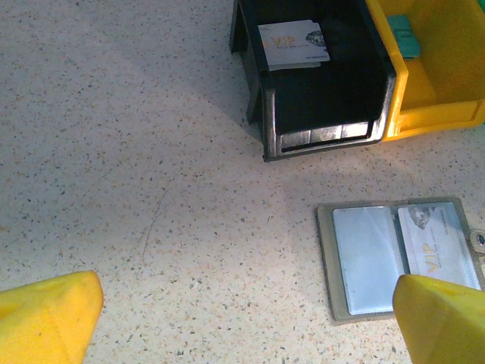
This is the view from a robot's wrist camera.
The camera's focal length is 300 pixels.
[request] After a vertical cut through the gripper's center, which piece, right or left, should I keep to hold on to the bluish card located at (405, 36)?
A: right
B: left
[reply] A: right
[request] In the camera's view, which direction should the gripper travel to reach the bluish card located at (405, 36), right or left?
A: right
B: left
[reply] A: right
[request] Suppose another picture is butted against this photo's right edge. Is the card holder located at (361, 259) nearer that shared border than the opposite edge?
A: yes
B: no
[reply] A: yes
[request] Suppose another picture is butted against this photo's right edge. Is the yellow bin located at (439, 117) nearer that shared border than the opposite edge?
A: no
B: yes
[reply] B: yes
